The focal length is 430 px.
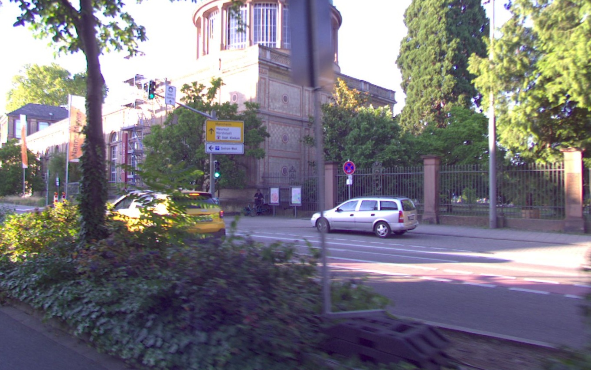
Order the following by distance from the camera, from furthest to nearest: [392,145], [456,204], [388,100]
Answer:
1. [388,100]
2. [392,145]
3. [456,204]

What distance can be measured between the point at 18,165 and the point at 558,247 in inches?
2475

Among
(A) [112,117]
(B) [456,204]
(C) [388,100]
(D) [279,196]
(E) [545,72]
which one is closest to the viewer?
(E) [545,72]

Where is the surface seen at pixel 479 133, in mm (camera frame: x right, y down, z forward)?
(13404, -3660, 32115)

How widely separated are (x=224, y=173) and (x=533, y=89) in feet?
51.5

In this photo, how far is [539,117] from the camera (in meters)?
18.4

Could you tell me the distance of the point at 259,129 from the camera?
27.5 metres

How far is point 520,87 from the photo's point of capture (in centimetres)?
1694

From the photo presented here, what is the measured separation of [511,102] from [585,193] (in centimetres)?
442

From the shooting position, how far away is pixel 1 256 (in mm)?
7168

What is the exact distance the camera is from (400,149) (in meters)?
23.5

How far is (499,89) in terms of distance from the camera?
56.5ft

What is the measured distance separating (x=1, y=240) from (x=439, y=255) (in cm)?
1000

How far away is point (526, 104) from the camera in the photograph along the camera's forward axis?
1655 cm

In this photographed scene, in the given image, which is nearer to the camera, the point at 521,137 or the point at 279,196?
the point at 521,137

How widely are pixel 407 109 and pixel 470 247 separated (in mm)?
41533

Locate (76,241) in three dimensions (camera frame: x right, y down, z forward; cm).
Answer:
(-346, 86, 673)

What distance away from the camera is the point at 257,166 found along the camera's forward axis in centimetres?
2734

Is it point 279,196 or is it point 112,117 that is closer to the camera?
point 279,196

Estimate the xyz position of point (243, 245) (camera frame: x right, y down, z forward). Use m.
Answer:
(-1.56, 1.77, 13.02)

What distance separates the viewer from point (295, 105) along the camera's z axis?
30.2 m

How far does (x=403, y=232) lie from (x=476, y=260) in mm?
5181

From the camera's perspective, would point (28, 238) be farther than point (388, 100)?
No
